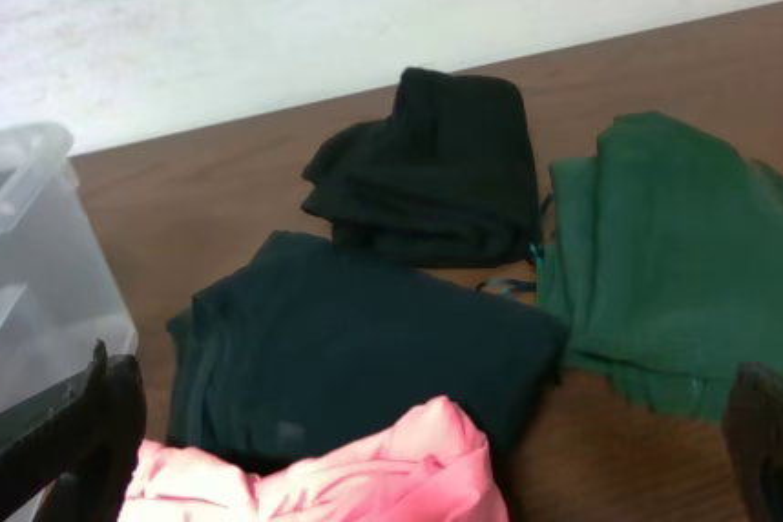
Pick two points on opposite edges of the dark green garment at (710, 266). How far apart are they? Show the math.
Physical size ~ 13.7 cm
Endpoints: (707, 418), (713, 137)
Size in the image = sqrt((713 - 707)**2 + (418 - 137)**2) = 281 px
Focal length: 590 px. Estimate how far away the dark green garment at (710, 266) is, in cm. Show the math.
Distance from the camera = focal length * physical size / size in the image = 590 * 13.7 / 281 = 28.8 cm
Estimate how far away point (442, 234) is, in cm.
34.6
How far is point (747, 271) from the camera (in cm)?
26.3
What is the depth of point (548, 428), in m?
0.27
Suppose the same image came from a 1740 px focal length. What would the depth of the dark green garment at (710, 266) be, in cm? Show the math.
Distance from the camera = focal length * physical size / size in the image = 1740 * 13.7 / 281 = 84.8 cm
